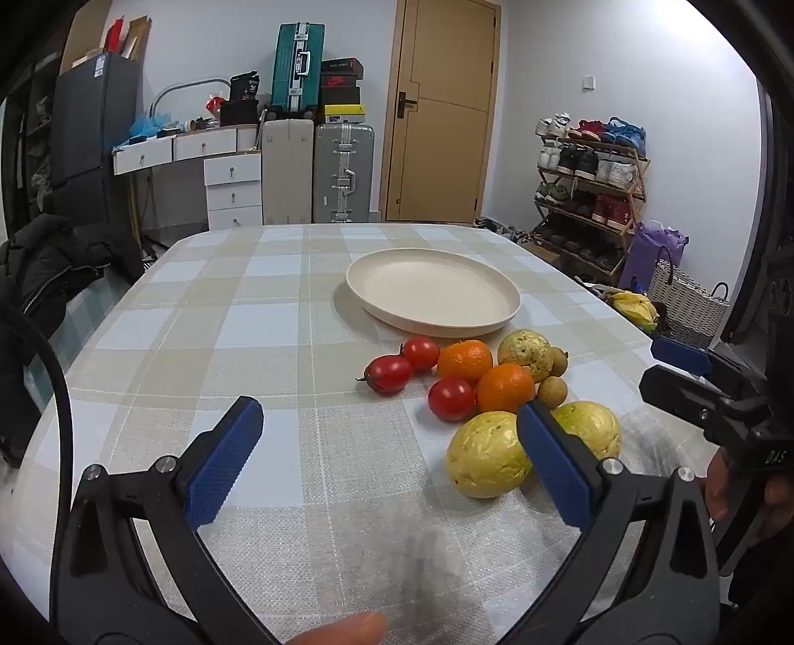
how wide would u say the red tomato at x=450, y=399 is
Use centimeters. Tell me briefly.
Maybe 3.7 centimetres.
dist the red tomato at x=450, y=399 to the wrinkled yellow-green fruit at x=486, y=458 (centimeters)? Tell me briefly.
It comes to 7.3 centimetres.
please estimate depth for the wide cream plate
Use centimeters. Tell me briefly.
Looks like 42.9 centimetres.
